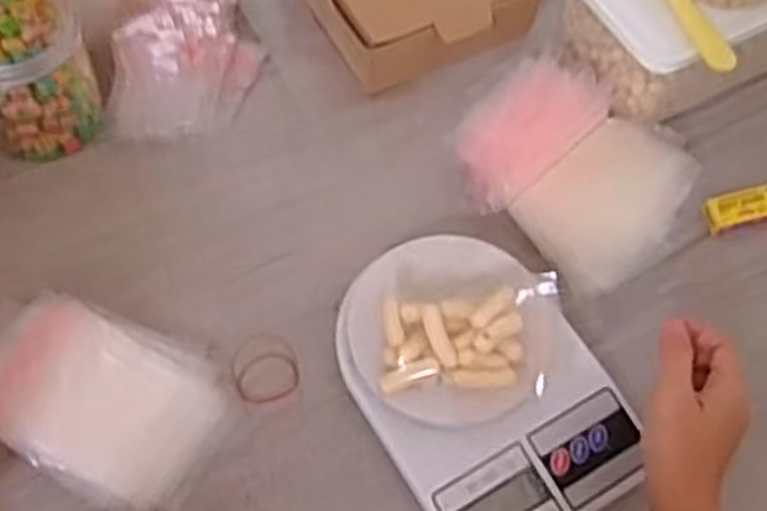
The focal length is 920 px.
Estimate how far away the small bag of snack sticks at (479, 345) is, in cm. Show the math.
Opposite edges: (382, 320), (556, 301)
True span ≈ 11.3 cm
Apparent span = √((556 − 382)² + (320 − 301)²) = 175 px
Depth = focal length × true span / apparent span = 920 × 11.3 / 175 = 59.4 cm
